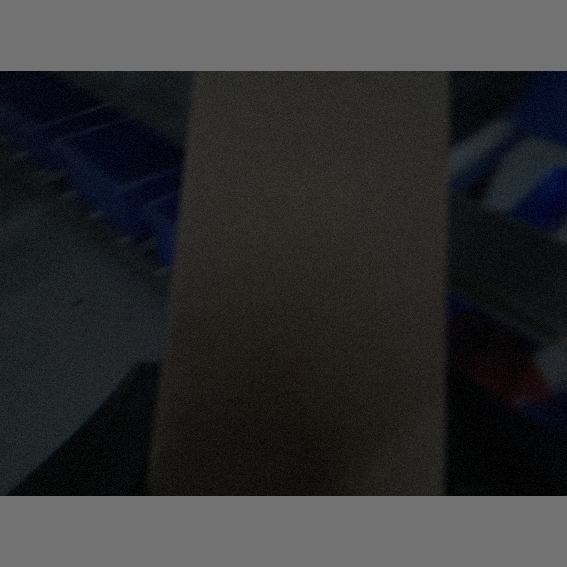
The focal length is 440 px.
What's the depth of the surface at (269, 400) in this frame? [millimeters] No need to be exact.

81

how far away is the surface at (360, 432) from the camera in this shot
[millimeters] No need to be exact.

81

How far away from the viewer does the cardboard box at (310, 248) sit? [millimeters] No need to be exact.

85

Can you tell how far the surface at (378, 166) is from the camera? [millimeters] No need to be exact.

87

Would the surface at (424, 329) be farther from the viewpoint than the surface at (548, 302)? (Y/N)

N

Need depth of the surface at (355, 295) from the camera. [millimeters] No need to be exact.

84

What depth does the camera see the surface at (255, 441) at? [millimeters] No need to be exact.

81

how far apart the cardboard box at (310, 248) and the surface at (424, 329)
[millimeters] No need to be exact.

27

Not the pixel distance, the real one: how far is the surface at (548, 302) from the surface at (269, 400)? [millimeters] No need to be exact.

420

